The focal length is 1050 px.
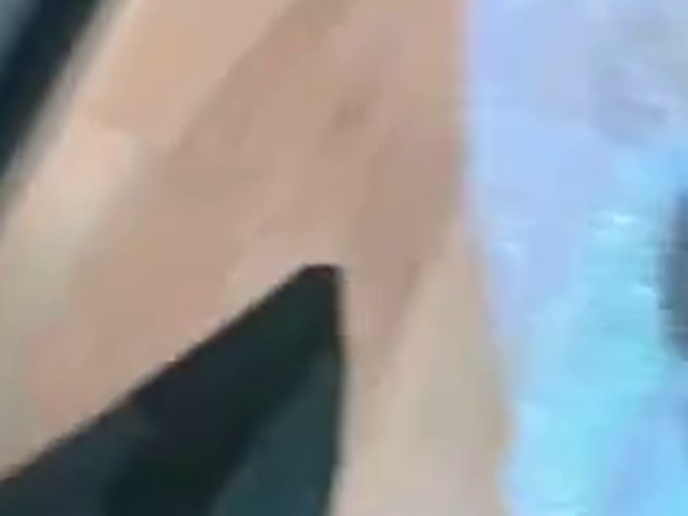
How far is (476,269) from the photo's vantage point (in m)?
0.24

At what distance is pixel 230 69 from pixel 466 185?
62 millimetres

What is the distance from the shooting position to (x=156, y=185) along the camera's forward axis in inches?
9.52

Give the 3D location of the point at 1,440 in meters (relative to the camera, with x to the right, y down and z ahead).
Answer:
(-0.070, 0.037, 0.227)

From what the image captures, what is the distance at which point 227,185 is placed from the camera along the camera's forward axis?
0.24m

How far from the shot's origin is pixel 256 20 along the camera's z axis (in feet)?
0.83

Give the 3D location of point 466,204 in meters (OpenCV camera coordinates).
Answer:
(0.029, -0.013, 0.245)

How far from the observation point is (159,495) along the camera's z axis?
0.210 ft

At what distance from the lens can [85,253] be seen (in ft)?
0.78

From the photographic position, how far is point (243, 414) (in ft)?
0.25

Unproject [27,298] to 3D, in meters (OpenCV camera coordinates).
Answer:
(-0.067, 0.008, 0.234)

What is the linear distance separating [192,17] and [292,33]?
0.02 m

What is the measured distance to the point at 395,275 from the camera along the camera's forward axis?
0.24 m

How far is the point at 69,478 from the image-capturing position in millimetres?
66
